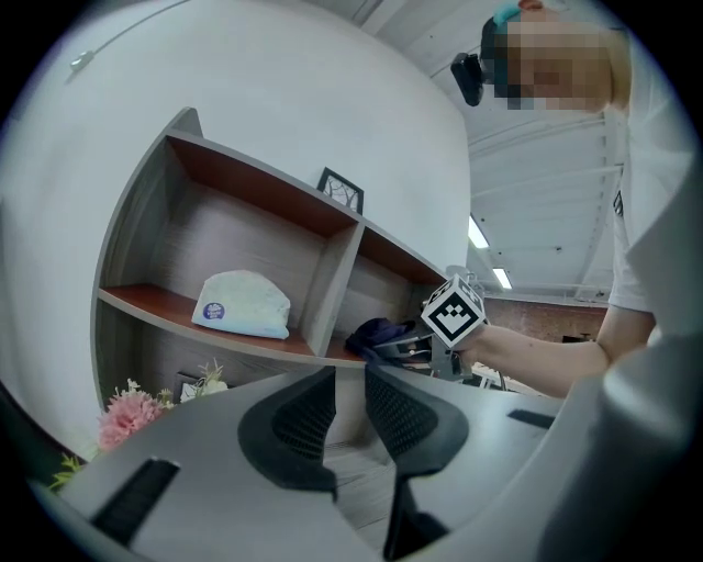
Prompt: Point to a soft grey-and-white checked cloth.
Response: The camera can't see the soft grey-and-white checked cloth from here.

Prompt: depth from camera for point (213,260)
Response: 24.5 cm

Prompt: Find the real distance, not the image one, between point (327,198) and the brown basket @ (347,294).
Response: I don't see any brown basket in this image.

